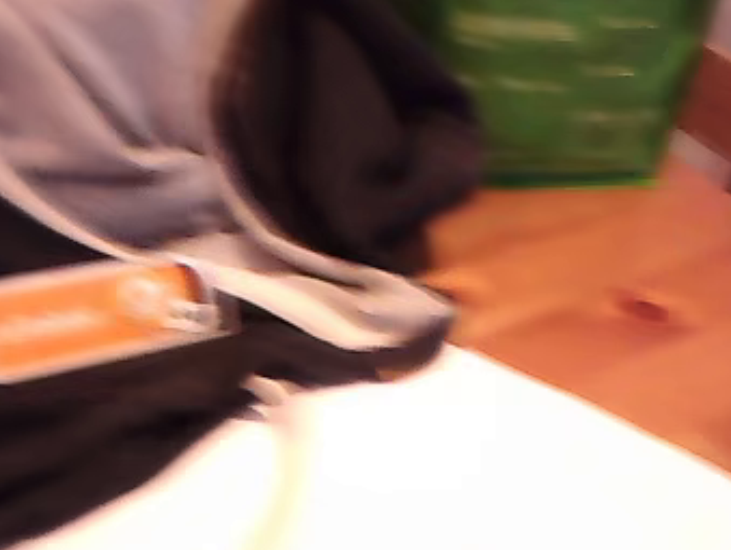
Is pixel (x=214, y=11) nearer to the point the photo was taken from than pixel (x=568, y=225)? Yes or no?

Yes

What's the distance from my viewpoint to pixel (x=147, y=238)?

Its depth is about 428 mm.

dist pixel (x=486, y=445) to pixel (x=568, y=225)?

Looks like 197 mm.

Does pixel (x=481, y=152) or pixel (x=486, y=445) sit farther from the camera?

Pixel (x=481, y=152) sits farther back.

